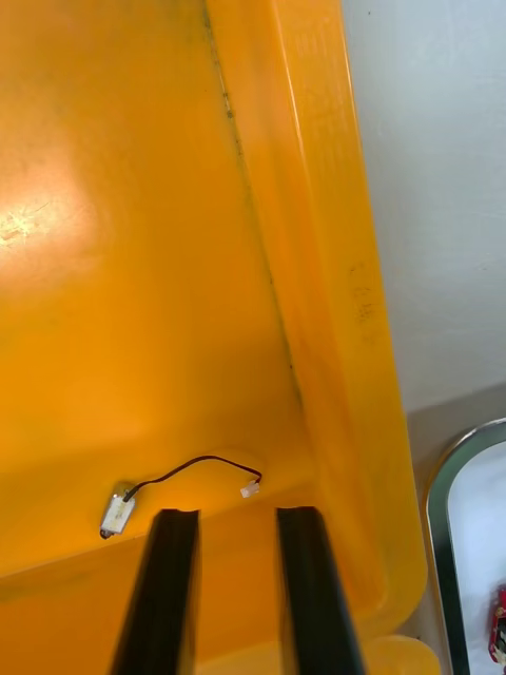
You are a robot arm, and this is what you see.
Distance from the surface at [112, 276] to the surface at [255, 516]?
5.2in
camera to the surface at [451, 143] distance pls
6.6in
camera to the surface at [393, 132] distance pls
6.4in
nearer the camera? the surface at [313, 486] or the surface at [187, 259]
the surface at [187, 259]
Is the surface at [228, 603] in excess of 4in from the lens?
yes
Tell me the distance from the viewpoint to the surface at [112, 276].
6.5in
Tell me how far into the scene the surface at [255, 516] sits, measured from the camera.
7.9in
